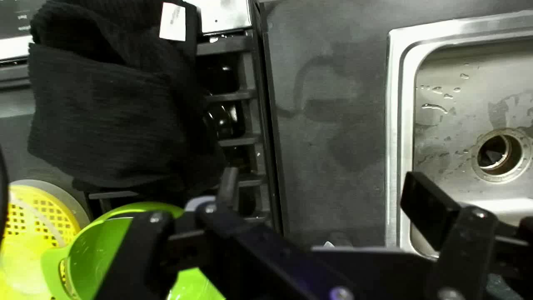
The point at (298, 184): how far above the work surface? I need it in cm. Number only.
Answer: 0.0
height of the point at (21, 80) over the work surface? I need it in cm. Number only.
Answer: 9.6
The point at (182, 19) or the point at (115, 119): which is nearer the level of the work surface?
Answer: point at (182, 19)
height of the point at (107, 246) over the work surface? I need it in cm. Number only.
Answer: 14.1
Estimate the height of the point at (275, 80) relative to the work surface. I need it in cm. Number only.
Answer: 0.0
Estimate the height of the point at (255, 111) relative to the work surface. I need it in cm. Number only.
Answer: 8.1
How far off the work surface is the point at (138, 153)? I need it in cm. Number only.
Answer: 15.8
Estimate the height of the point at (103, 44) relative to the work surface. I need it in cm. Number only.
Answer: 11.9
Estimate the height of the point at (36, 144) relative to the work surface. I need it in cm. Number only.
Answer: 14.9
